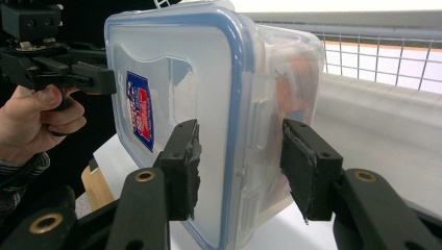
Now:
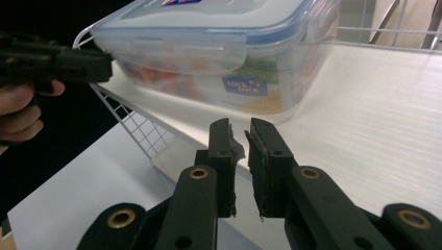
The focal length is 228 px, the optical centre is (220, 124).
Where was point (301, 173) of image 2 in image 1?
on the gripper
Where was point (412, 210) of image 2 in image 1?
on the gripper
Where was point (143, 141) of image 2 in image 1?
hidden
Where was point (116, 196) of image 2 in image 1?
hidden
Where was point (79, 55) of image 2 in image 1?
moved
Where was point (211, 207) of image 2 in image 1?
on the gripper
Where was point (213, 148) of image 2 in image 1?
on the gripper
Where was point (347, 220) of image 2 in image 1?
on the gripper
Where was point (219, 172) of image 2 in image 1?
on the gripper
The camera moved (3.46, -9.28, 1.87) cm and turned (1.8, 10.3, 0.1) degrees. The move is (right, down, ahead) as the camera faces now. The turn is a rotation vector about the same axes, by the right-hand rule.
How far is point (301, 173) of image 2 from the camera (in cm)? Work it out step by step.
Match in image 1: it moves with the camera, so can't triangulate
Estimated depth ≈ 7.1 cm
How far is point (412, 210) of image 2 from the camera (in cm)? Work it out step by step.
Match in image 1: it moves with the camera, so can't triangulate
Estimated depth ≈ 5.7 cm
